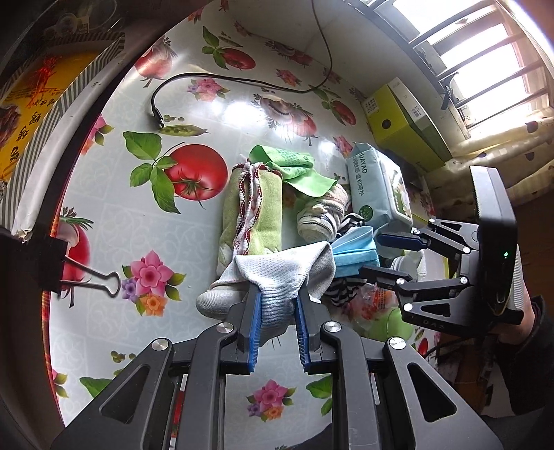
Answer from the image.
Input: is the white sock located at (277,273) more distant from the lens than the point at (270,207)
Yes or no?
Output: No
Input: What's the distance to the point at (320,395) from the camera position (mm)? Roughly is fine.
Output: 210 millimeters
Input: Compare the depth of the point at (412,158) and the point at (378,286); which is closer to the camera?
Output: The point at (378,286)
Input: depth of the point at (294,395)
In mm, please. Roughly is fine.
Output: 195 millimeters
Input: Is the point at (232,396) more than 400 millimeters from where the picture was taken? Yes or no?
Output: No
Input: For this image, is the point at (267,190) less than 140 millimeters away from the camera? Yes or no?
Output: No
